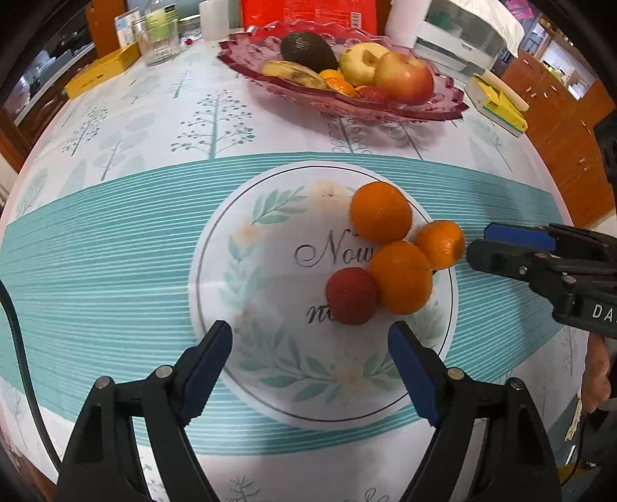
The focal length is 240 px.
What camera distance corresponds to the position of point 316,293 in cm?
15.5

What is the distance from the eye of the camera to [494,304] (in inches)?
6.64

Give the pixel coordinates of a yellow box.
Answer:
(102, 69)

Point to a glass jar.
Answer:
(158, 39)

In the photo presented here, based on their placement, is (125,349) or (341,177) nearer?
(125,349)

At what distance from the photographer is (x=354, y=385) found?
137 millimetres

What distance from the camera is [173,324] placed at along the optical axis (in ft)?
0.446

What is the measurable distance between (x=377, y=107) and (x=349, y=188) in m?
0.073

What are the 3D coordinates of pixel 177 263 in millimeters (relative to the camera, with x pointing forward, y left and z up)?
(150, 92, -1)

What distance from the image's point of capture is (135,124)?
195mm

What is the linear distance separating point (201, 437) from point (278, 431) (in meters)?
0.053

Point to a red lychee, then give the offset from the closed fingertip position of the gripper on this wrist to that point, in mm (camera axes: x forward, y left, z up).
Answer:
[352, 295], offset (-3, -25, 16)

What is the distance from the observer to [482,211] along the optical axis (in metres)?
0.204

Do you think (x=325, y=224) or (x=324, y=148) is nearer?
(x=325, y=224)

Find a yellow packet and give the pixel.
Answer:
[497,100]

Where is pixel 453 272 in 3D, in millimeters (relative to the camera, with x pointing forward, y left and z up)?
(174, -124, -9)

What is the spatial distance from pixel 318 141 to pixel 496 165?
27.7 centimetres

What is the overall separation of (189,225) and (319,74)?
21.7 centimetres

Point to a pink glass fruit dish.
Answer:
(246, 65)

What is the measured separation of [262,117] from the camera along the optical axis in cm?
20.8

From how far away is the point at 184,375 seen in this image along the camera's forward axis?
0.069 m
